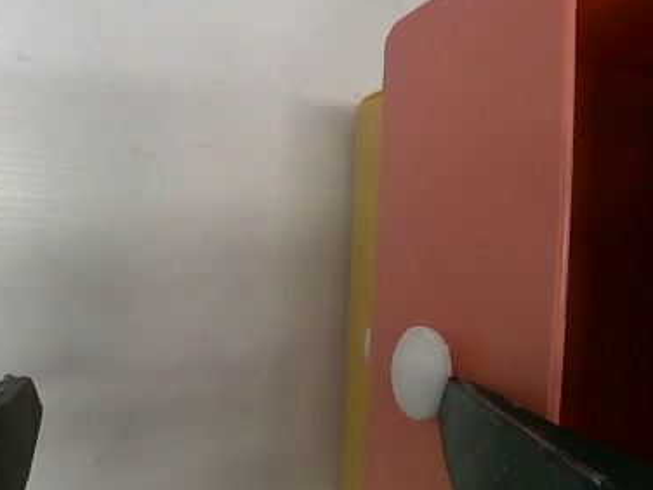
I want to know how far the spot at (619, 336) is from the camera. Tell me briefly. The camera is 7.8 inches from the spot at (619, 336).
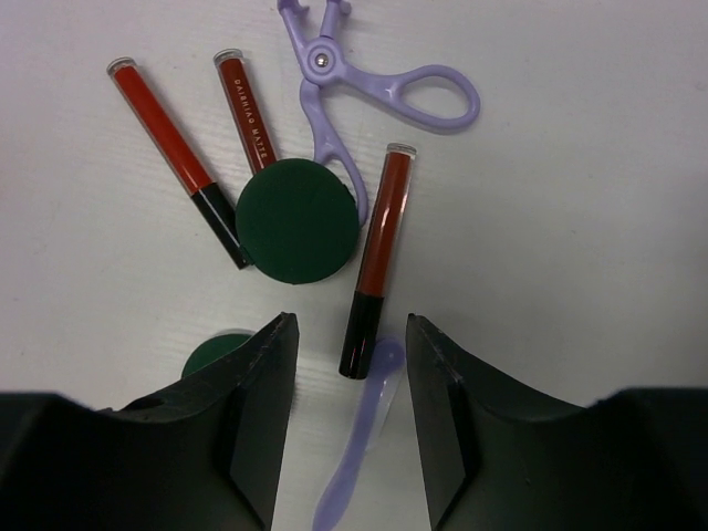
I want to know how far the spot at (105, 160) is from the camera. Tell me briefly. The camera is 7.7 inches from the spot at (105, 160).
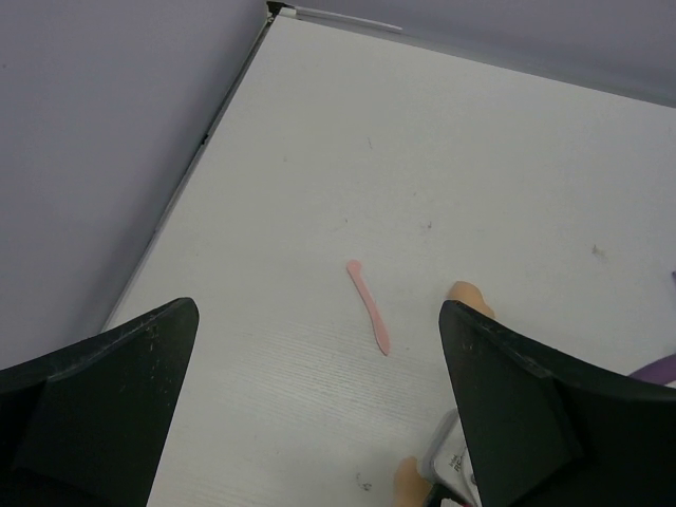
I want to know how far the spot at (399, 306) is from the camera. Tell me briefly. The camera is 16.9 inches from the spot at (399, 306).
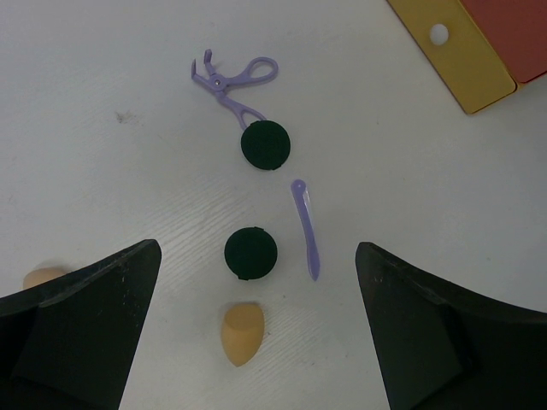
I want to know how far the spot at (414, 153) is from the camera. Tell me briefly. The camera is 14.6 inches from the spot at (414, 153).
